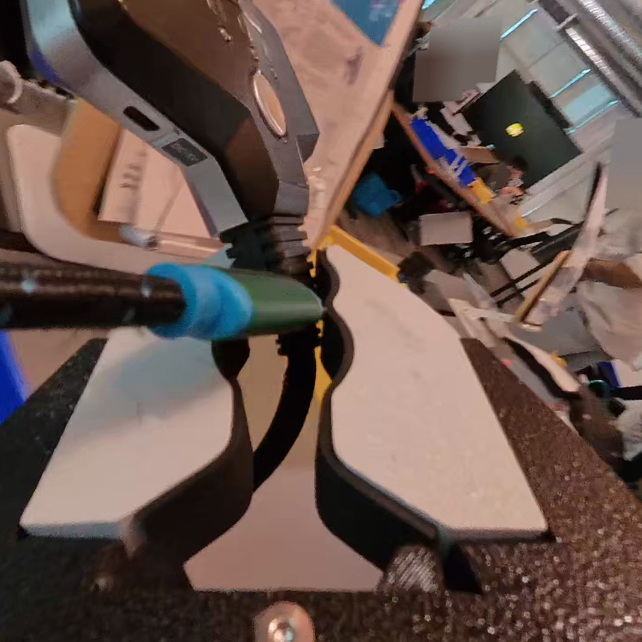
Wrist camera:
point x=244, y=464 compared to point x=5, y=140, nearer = Point x=244, y=464.
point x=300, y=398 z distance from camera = 0.12m.
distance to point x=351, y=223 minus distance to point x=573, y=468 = 3.59m.
